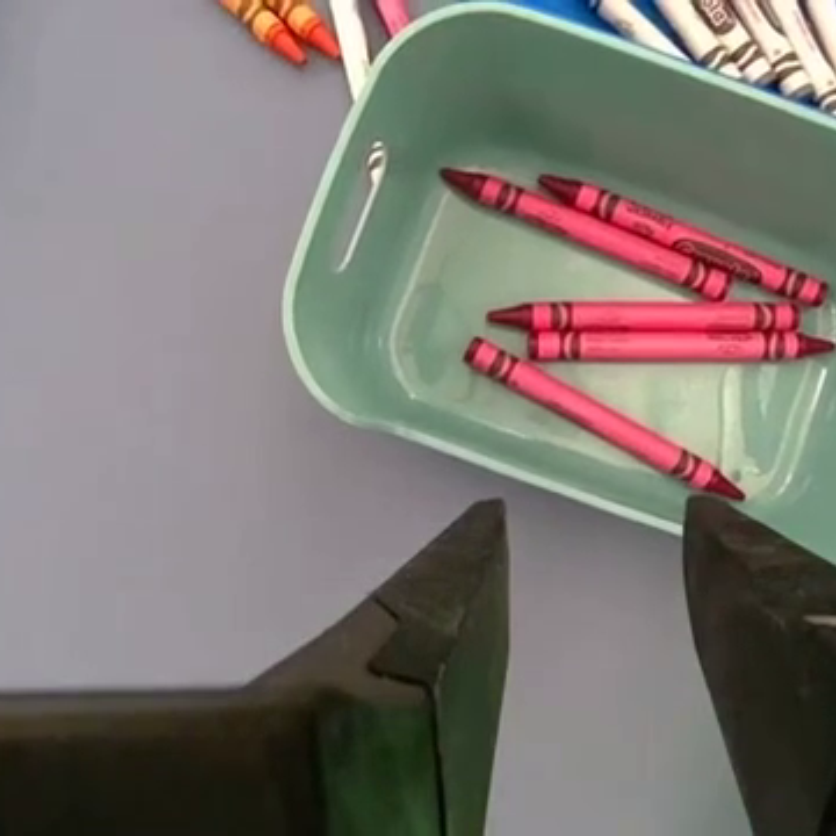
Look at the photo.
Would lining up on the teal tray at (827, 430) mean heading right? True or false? true
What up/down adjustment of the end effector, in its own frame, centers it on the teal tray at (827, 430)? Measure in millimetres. 26 millimetres down
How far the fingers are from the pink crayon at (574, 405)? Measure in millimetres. about 111 millimetres
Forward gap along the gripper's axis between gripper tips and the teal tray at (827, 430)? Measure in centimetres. about 11.0 centimetres
